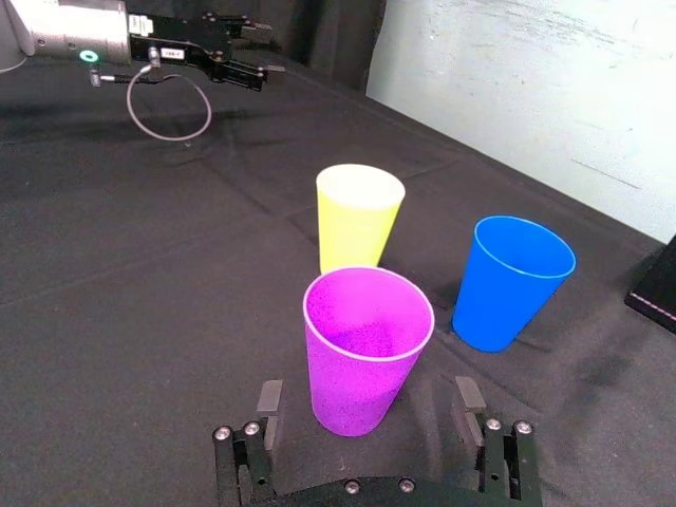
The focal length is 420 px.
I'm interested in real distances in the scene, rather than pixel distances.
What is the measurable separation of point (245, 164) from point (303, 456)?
347mm

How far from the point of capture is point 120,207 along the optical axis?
1.259 ft

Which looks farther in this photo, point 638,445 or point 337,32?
point 337,32

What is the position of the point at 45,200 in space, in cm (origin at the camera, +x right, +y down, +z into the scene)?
(-27.2, -5.5, 37.9)

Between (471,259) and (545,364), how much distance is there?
101mm

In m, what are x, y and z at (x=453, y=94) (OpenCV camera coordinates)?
(0.243, -0.361, 0.902)

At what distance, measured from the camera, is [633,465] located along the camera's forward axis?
24.2cm

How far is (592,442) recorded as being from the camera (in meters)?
0.251

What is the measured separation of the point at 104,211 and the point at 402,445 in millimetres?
323

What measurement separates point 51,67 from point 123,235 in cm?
49.7

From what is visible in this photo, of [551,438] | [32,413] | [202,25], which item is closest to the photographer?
[32,413]

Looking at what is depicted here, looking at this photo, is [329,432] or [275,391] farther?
[329,432]

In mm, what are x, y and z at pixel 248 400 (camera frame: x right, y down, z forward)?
(-55, 83, 245)

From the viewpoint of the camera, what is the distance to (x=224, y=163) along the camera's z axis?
0.473 meters

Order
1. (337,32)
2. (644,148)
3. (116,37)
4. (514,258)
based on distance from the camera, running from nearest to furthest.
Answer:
(514,258), (116,37), (644,148), (337,32)

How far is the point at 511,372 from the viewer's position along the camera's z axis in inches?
11.26

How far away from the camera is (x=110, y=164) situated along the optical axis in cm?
44.2

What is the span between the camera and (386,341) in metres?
0.249

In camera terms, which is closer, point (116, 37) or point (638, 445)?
point (638, 445)

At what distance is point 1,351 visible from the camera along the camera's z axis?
251 mm

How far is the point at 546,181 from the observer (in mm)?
797

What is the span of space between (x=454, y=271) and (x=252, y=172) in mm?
247

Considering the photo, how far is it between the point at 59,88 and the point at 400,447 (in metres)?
0.667
